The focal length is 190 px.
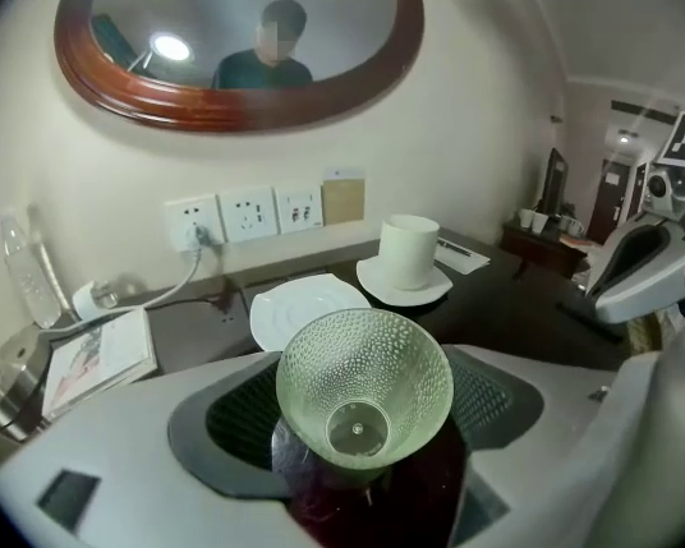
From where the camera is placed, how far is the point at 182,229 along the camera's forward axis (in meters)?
0.275

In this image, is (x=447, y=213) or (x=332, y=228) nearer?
(x=332, y=228)

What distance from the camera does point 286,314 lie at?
23.6 cm

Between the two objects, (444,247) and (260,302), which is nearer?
(260,302)

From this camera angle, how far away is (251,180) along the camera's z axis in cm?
29.9

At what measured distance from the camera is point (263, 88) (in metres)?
0.219

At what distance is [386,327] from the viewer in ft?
0.317

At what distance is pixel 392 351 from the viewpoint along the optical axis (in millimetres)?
97

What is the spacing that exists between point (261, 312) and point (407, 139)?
18.99 inches

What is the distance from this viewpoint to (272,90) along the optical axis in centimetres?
22.6

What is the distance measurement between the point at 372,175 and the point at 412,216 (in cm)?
17.8

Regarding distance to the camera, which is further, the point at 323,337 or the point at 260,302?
the point at 260,302

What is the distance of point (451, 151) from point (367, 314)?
2.074 feet

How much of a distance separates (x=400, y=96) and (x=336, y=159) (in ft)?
0.765

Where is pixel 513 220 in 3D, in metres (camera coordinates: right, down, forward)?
(1.053, -0.314, 0.904)

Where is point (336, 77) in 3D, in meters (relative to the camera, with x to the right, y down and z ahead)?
(-0.020, -0.355, 0.250)

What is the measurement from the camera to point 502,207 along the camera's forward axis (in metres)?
0.804

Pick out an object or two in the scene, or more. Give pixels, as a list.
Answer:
- cup [364,385]
